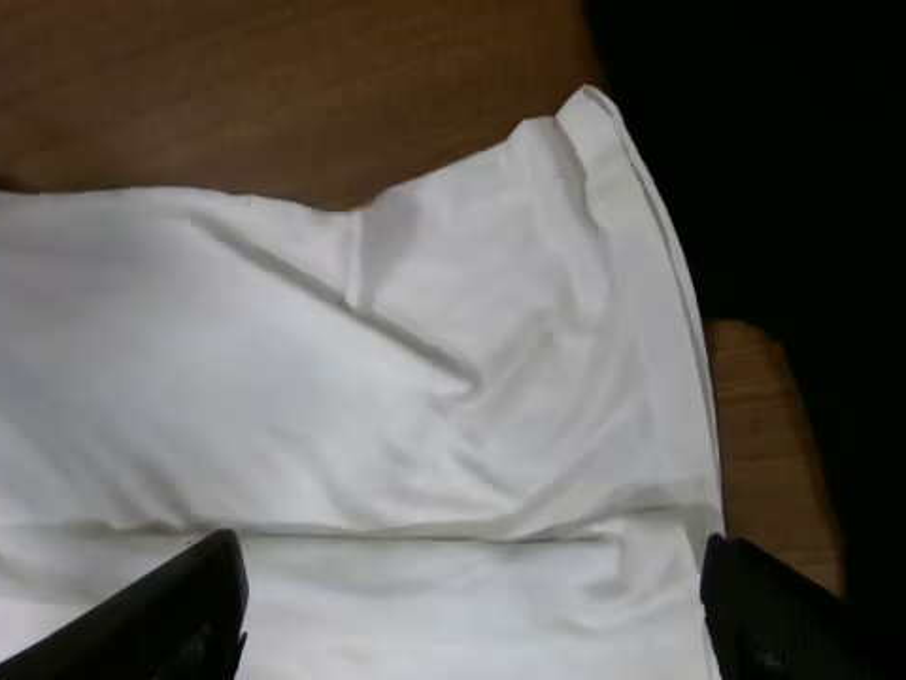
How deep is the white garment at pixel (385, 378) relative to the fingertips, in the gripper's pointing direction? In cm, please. 23
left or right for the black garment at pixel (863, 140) right
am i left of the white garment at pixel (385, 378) no
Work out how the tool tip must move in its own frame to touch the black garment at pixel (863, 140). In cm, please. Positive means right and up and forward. (17, 4, 22)
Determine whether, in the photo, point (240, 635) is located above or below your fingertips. below
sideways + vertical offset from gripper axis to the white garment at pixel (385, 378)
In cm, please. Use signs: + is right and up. (-6, -9)
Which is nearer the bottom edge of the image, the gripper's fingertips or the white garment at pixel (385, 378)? the gripper's fingertips
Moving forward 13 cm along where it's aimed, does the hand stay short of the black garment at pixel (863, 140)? yes
